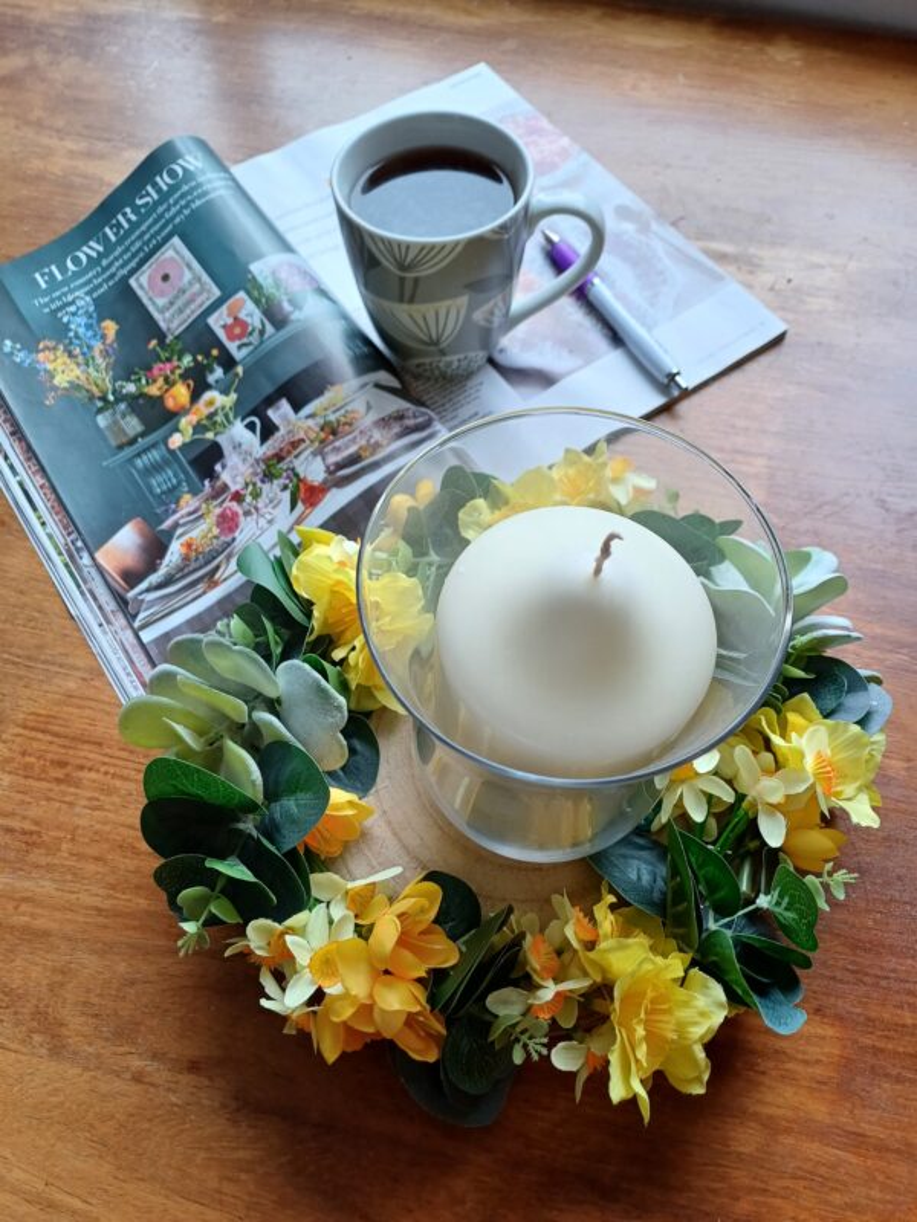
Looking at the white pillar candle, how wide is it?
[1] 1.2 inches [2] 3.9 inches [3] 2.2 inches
2
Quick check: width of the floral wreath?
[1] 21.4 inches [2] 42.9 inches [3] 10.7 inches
3
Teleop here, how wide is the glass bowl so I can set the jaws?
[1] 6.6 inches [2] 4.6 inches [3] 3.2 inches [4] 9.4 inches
1
